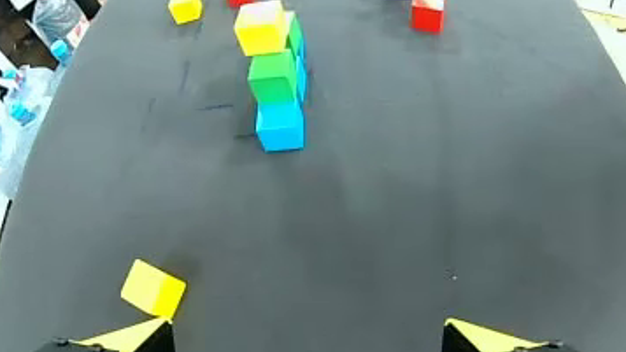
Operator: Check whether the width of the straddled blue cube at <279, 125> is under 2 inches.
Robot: Yes.
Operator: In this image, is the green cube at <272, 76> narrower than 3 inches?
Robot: Yes.
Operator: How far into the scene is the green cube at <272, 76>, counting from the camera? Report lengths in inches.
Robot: Approximately 9.8 inches.
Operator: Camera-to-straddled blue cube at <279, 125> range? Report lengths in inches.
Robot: Approximately 10.5 inches.
